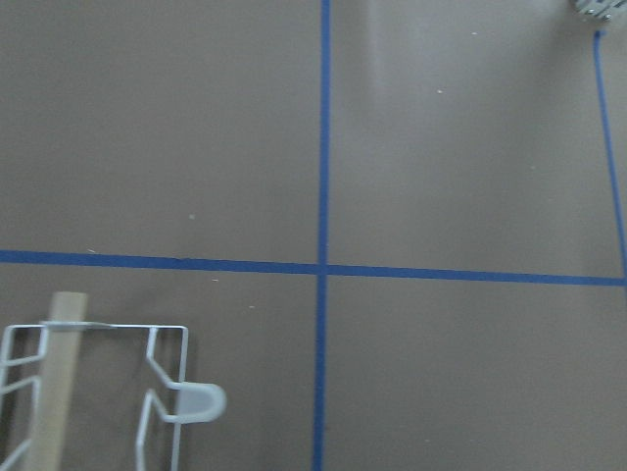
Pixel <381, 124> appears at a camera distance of 492 mm.
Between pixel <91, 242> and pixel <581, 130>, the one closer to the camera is pixel <91, 242>.
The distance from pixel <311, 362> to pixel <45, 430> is 248 mm.
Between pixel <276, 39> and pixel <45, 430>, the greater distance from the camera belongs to pixel <276, 39>.
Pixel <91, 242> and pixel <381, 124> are 310 mm apart.
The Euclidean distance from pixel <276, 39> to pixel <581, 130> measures 403 mm.
